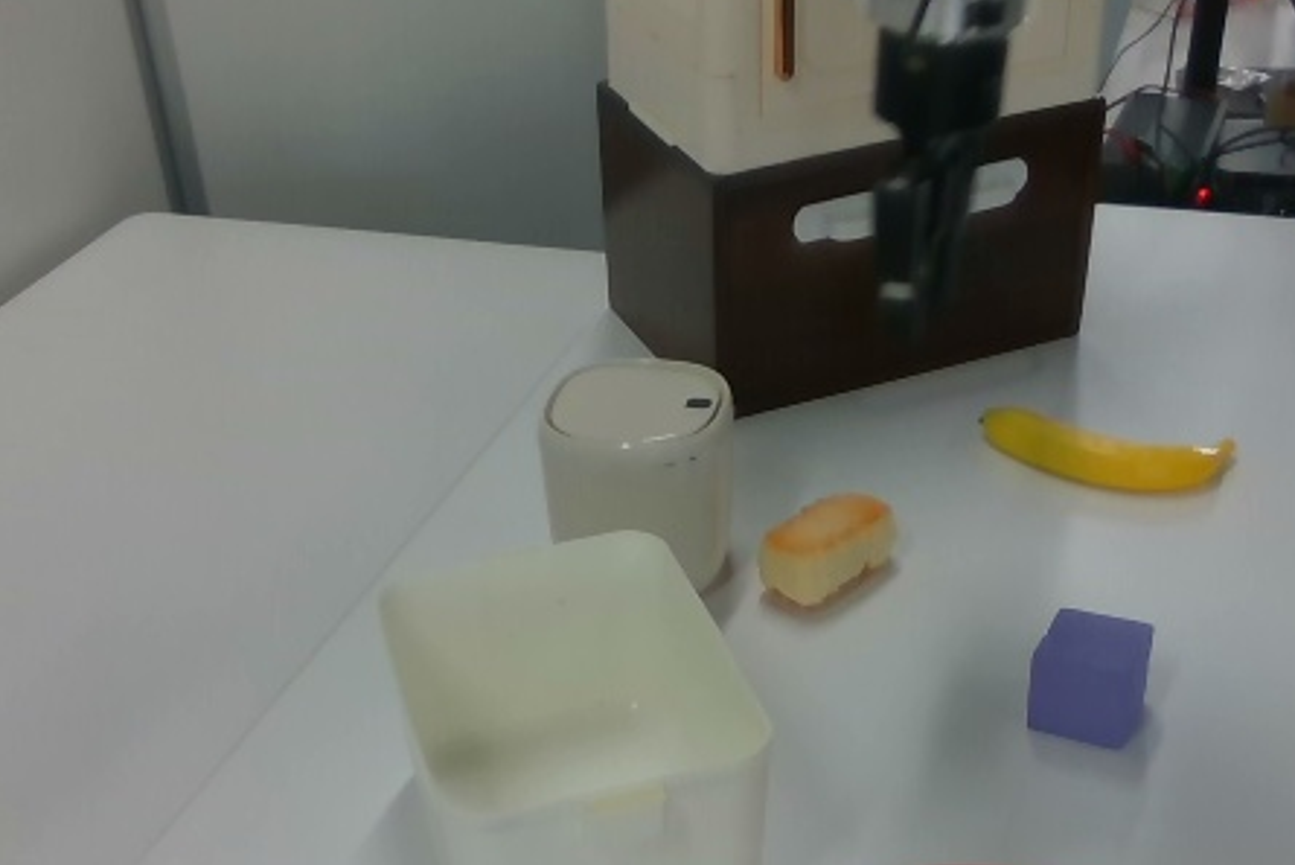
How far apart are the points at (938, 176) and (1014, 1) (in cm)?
10.5
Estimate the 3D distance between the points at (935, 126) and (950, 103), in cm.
1.5
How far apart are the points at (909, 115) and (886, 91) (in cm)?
2.0
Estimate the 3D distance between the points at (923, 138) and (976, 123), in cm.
3.0
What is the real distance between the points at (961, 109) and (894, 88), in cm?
4.0
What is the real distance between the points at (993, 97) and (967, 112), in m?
0.020
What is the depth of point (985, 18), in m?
0.963
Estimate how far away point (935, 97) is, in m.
0.998
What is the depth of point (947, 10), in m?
0.964
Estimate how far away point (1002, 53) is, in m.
0.998
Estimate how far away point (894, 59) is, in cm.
100.0
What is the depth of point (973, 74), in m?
0.991
